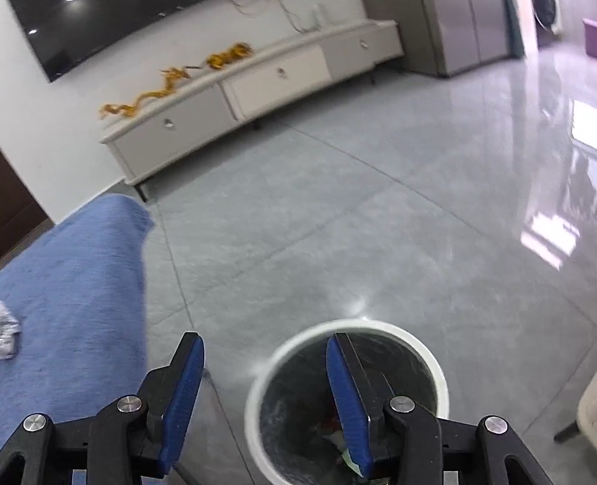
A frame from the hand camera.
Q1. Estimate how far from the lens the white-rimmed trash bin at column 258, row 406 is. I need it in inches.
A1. 14.6 in.

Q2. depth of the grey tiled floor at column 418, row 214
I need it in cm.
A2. 90.2 cm.

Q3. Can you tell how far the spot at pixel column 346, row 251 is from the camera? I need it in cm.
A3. 87.9 cm.

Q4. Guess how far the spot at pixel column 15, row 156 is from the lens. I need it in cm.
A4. 128.0 cm.

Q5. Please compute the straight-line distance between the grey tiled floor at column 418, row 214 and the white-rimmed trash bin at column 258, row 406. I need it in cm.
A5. 71.9 cm.

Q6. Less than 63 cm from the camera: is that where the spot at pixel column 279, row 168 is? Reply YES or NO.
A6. NO.

